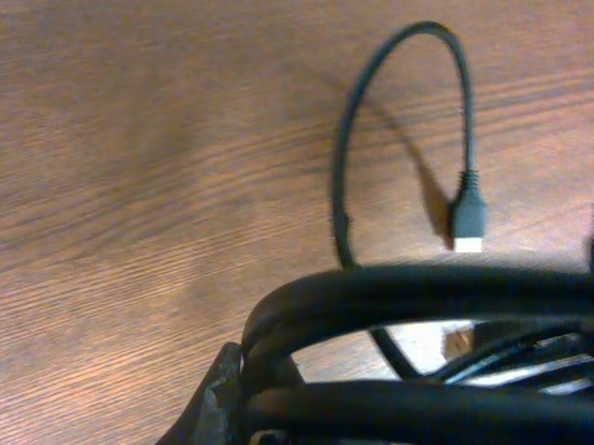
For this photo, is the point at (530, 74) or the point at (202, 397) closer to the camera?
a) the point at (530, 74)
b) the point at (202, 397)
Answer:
b)
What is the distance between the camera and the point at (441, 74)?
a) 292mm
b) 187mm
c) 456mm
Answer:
a)
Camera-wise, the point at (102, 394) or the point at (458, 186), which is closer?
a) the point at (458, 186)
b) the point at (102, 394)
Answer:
b)
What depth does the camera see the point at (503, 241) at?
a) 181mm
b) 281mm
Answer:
b)
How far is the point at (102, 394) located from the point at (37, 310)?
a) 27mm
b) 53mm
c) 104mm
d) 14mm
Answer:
b)
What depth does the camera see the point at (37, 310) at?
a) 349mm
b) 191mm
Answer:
b)
